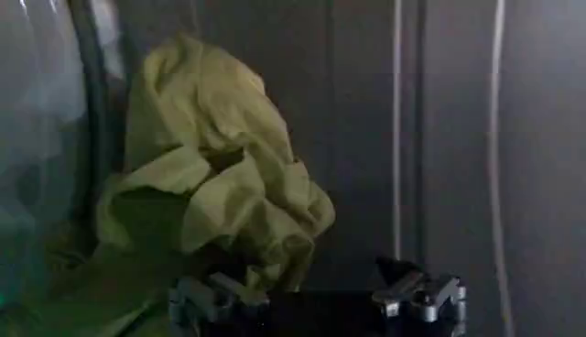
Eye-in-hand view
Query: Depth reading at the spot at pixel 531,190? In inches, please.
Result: 7.1
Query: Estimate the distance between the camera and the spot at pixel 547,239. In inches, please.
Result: 7.0
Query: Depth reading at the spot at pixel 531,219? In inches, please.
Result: 7.1
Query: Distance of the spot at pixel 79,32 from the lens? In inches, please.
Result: 8.1
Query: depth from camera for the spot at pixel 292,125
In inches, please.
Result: 7.8
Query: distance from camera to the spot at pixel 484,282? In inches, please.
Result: 7.4
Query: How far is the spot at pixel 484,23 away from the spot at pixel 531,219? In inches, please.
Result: 4.8
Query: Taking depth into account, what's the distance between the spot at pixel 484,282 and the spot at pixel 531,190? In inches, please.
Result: 2.5
